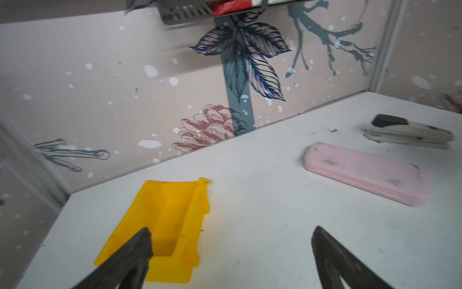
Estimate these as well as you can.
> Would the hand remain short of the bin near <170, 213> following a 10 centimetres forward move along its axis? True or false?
True
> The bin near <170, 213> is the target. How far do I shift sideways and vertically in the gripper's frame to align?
0.126 metres left, then 0.198 metres down
